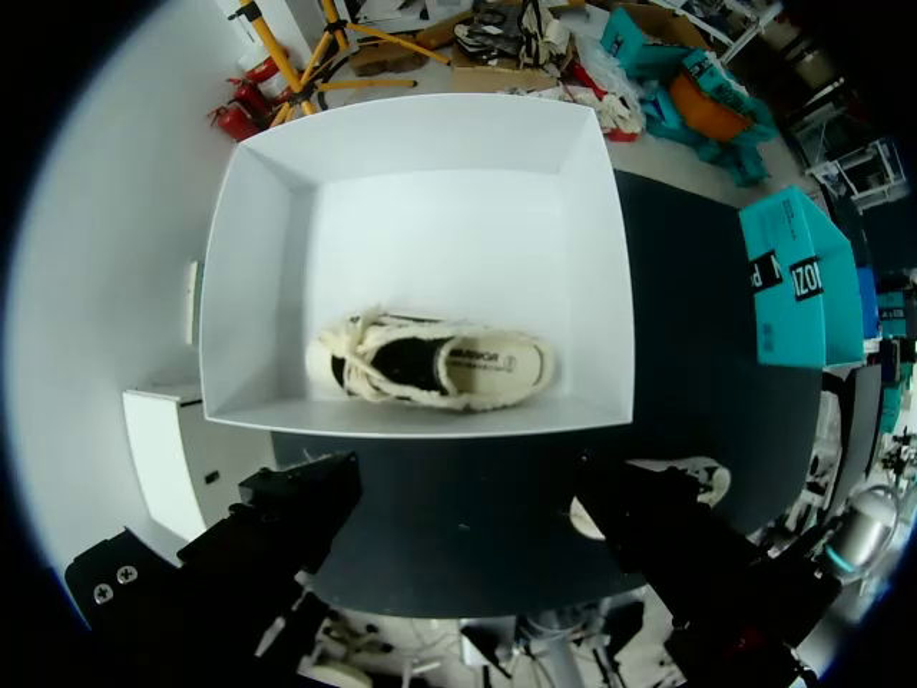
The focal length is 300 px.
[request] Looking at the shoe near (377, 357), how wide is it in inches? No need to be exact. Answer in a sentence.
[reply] The shoe near (377, 357) is approximately 3 in in width.
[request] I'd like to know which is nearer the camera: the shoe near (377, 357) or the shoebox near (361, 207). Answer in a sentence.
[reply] Of the shoe near (377, 357) and the shoebox near (361, 207), the one in front from the camera's view is the shoe.
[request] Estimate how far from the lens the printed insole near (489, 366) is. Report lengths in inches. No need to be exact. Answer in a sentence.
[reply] The camera is separated from the printed insole near (489, 366) by 13 in.
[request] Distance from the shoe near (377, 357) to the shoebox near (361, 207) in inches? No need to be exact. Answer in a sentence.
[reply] The distance separating the shoebox near (361, 207) and the shoe near (377, 357) is roughly 8 in.
